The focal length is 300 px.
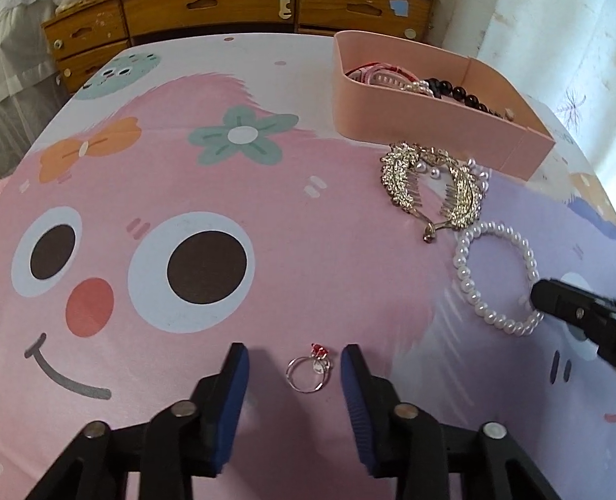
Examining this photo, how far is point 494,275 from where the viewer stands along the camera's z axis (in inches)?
6.17

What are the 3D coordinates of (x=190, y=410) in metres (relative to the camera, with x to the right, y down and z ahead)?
(-0.032, 0.043, 0.069)

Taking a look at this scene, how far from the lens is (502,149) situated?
0.19 meters

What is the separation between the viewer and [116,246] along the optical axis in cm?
14.8

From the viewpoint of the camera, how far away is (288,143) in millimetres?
198

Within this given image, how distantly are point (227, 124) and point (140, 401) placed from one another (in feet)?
0.62

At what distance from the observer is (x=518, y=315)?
0.14m

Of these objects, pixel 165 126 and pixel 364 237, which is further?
pixel 165 126

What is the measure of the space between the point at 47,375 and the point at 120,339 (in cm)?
5.5

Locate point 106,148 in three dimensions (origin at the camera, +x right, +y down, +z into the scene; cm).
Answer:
(-15.6, -8.4, 19.1)

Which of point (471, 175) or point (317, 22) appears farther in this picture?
point (317, 22)

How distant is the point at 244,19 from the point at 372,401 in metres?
0.88

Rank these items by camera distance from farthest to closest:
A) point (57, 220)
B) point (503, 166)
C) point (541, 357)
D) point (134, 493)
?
point (503, 166) → point (57, 220) → point (541, 357) → point (134, 493)

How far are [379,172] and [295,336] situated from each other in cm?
11.9

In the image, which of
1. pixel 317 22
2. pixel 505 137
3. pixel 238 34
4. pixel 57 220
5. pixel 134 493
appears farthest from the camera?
pixel 317 22

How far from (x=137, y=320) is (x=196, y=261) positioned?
4.3 cm

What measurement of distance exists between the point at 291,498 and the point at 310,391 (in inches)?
1.94

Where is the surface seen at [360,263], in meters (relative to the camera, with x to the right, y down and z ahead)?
(0.027, 0.006, 0.153)

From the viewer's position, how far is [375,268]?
6.00 inches

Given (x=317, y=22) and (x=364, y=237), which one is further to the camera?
(x=317, y=22)

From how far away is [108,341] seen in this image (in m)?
0.12

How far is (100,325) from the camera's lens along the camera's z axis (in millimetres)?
124

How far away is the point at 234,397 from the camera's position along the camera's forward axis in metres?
0.09
